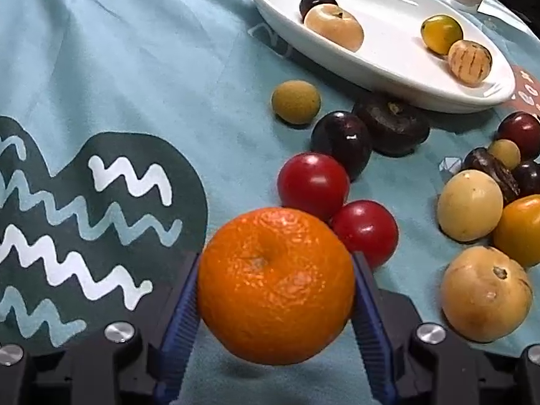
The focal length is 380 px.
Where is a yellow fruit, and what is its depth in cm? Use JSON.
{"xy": [524, 234], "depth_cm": 16.8}
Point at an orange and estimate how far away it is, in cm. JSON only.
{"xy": [275, 277], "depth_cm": 9.4}
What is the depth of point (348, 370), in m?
0.131
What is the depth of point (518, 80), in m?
0.370
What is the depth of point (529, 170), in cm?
21.2
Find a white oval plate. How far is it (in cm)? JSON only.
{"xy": [375, 71], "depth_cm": 22.1}
